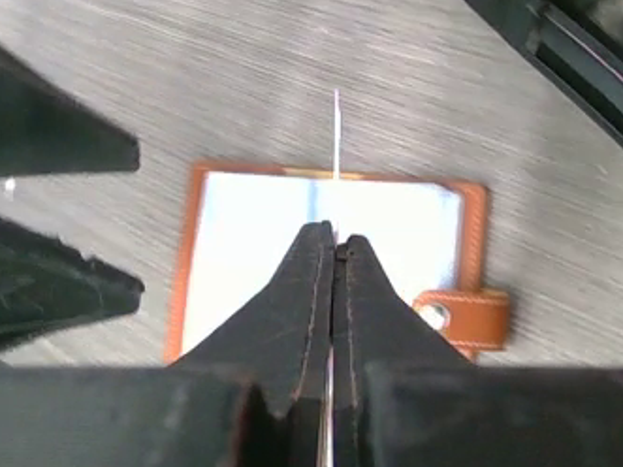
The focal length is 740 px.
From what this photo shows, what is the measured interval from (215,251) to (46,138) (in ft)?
0.358

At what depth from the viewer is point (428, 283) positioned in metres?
0.303

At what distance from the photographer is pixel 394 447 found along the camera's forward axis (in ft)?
0.118

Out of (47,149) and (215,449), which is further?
(47,149)

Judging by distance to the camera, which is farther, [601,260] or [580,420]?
[601,260]

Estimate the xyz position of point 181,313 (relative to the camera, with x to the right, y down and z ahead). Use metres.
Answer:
(-0.065, 0.039, 0.382)

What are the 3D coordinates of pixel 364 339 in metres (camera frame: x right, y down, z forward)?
(0.006, 0.012, 0.089)

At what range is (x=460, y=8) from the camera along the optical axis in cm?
30.4

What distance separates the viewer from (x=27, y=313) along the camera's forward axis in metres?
0.236

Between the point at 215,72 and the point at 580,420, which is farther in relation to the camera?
the point at 215,72

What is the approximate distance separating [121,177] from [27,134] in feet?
0.425

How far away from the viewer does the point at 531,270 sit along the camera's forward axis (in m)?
0.287

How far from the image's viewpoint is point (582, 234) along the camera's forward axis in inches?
10.89

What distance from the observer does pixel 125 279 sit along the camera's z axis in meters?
0.242

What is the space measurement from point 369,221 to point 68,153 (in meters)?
0.128

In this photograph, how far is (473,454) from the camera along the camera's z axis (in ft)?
0.108

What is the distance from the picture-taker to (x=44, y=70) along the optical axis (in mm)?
452

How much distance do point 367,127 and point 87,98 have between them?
189 mm

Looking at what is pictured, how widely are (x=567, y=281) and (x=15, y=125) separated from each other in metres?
0.217

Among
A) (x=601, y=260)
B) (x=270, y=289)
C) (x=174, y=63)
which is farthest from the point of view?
(x=174, y=63)

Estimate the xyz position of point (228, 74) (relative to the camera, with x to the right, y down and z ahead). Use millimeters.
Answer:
(-42, -81, 372)

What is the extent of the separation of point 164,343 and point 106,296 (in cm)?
15.6

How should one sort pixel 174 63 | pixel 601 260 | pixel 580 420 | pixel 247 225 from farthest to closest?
1. pixel 174 63
2. pixel 247 225
3. pixel 601 260
4. pixel 580 420
